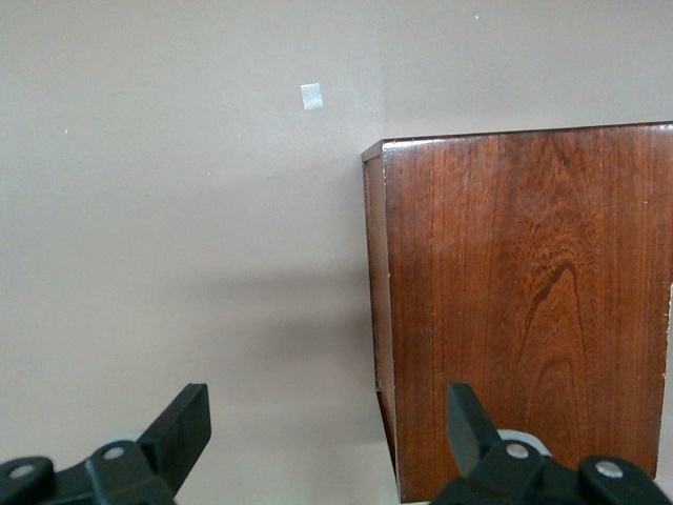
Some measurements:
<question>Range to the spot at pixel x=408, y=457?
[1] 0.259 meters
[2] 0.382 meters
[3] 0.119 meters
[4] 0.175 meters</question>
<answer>2</answer>
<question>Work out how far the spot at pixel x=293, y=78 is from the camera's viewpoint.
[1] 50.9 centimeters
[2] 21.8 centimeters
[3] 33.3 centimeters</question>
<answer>1</answer>
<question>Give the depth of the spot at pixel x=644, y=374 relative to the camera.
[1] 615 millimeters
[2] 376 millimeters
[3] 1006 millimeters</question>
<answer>2</answer>
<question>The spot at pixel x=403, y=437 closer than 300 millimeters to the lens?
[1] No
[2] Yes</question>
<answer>1</answer>
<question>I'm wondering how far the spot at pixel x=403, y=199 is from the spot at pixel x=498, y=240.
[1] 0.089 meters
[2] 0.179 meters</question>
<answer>1</answer>
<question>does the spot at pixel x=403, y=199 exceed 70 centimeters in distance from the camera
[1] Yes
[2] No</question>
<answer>2</answer>
